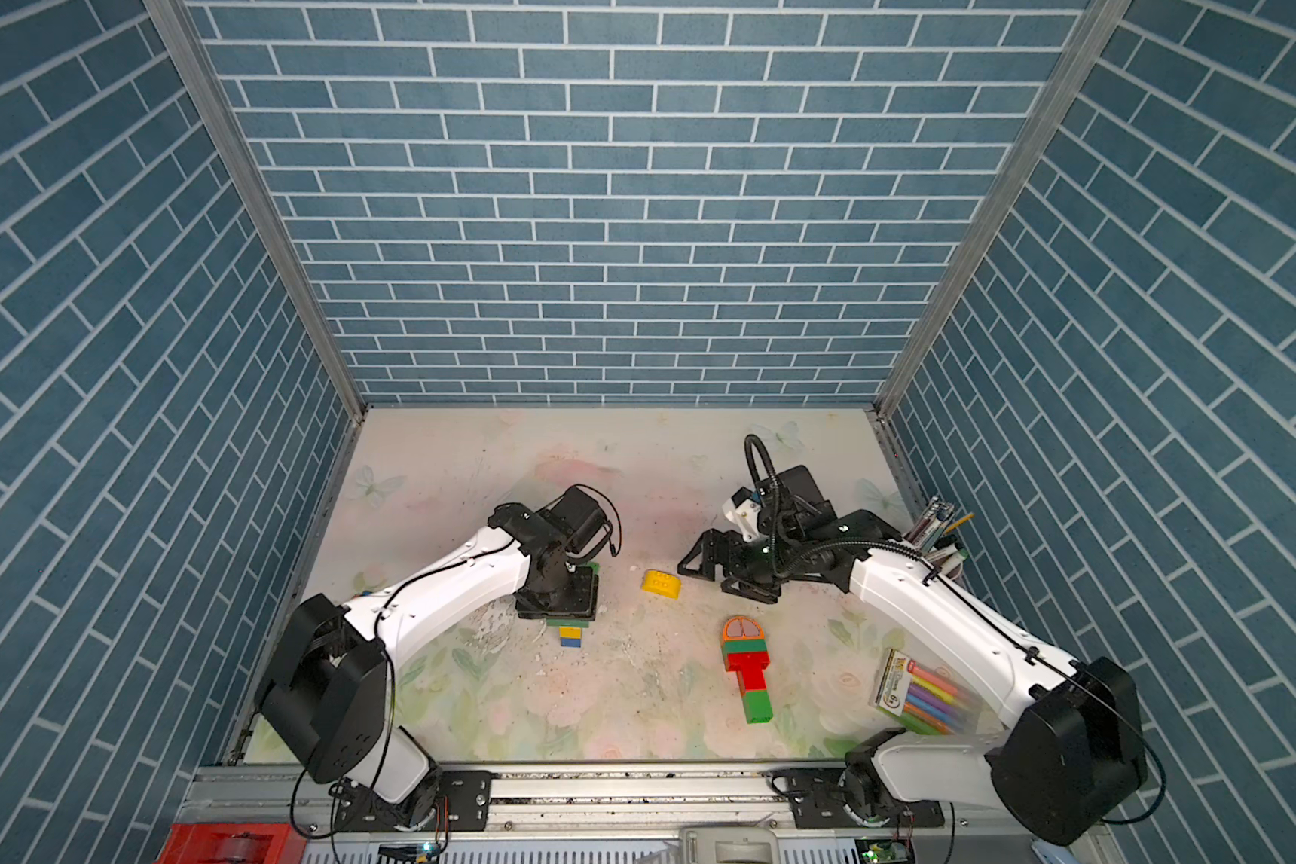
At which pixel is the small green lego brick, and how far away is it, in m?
(758, 703), 0.830 m
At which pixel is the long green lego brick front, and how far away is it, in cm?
(738, 646), 87.7 cm
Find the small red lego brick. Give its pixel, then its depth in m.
(752, 673), 0.849 m
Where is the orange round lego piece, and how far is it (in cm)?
(737, 627), 88.3 cm
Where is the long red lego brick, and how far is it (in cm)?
(738, 660), 86.8 cm
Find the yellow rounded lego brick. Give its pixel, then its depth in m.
(664, 584), 0.946 m
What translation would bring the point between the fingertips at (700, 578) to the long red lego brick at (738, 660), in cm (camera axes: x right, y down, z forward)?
7.0, 14.3, 5.9
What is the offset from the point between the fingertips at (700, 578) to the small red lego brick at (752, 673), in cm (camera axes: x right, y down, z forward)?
8.7, 15.5, 4.0
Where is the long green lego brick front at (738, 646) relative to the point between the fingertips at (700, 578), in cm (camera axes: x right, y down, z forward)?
7.3, 12.3, 6.8
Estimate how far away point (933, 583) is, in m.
0.52
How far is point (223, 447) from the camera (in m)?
0.83
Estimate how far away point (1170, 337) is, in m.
0.65
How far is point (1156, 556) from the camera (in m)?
0.67
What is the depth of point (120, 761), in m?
0.65
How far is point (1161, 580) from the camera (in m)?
0.66
